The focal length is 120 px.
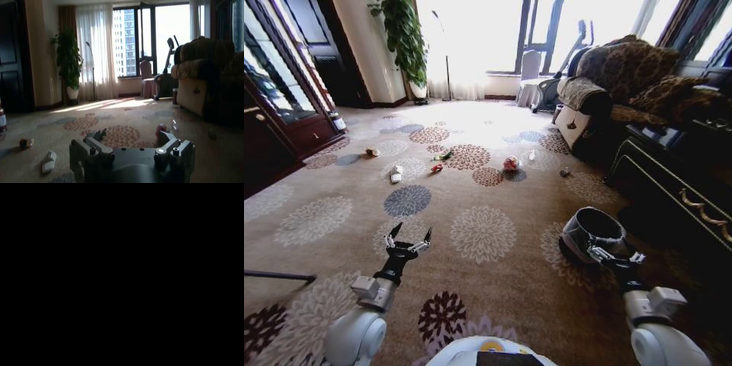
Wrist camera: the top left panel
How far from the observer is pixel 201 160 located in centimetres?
99.8

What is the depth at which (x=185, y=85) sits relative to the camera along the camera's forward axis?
2.23m

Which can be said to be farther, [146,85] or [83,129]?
[146,85]

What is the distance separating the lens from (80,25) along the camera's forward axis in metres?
3.98

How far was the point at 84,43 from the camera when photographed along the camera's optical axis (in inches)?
157.61

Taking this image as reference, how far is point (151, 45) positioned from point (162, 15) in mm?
819

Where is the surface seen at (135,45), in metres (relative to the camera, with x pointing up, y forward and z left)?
(1.201, 4.211, -0.401)

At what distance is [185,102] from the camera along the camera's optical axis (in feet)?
7.07

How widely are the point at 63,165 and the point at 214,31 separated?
4751 mm

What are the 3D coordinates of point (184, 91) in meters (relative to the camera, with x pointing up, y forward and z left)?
(0.025, 2.244, -1.099)

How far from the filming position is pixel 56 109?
10.169ft

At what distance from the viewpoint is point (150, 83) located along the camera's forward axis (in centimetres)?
362.8

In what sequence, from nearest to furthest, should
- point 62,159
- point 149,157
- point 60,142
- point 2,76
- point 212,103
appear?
point 149,157, point 62,159, point 60,142, point 212,103, point 2,76

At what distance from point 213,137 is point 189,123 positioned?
0.44 metres

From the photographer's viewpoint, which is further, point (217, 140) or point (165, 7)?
point (165, 7)

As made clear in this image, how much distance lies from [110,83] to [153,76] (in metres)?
1.45

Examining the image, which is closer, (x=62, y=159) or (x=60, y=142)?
(x=62, y=159)

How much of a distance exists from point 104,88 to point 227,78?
314.0 centimetres

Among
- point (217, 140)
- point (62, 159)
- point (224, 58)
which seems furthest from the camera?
point (224, 58)

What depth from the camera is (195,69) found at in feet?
5.49

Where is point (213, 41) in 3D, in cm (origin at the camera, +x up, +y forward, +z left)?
(72.4, 230.0, -167.0)

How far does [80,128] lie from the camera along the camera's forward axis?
1.82 metres

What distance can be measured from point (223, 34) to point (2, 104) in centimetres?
617.8
